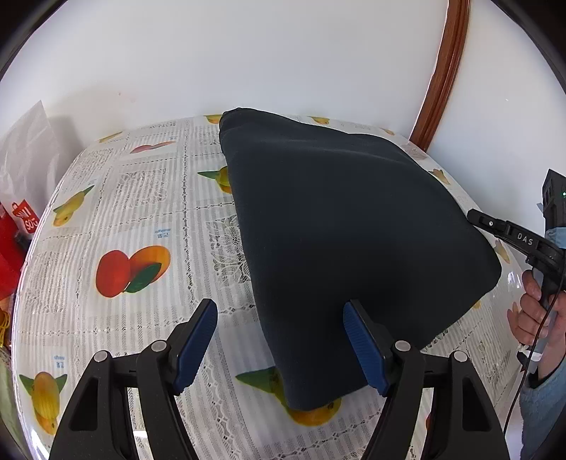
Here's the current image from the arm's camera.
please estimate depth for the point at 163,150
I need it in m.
0.291 m
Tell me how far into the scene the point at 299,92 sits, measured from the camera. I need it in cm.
41.4 cm
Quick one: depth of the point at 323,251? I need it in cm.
13.2 cm
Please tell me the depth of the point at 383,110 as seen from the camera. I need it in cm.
50.3 cm
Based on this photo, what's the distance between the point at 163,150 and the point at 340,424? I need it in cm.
40.5 cm
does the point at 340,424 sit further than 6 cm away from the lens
yes
